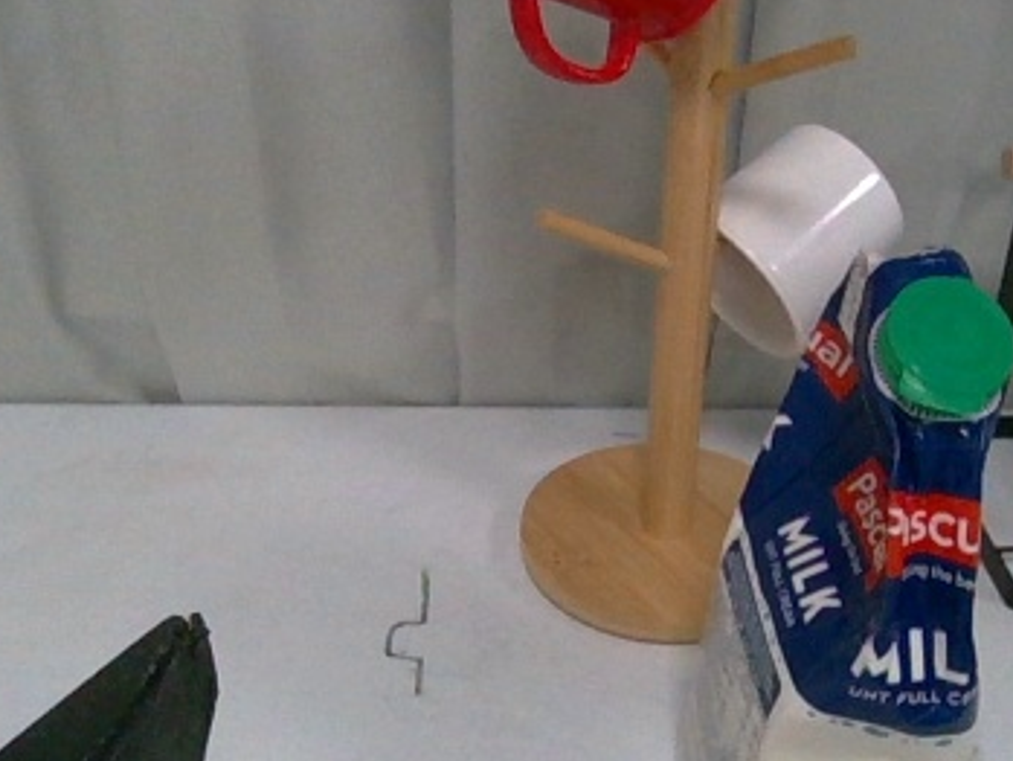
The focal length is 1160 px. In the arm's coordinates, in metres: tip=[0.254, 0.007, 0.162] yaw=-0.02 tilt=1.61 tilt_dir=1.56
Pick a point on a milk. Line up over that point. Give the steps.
Milk: pixel (851, 686)
Going straight down, the gripper lands: below the picture
Gap right in the picture ≈ 0.064 m
Gap up in the picture ≈ 0.129 m
Picture right, in the arm's axes = (cos(yaw), sin(yaw)) = (cos(-0.02), sin(-0.02)) = (1.000, -0.020)
Picture up, in the arm's axes = (-sin(yaw), cos(yaw)) = (0.020, 1.000)
Move = gap right × picture right + gap up × picture up = 0.064 × (1.000, -0.020) + 0.129 × (0.020, 1.000) = (0.067, 0.128) m
New position = tip + move = (0.254, 0.007) + (0.067, 0.128) = (0.321, 0.135) m
Distance to move = √(0.067² + 0.128²) = 0.144 m
Lined up before moving (within 0.02 m)? 0.144 ≥ 0.02, so no
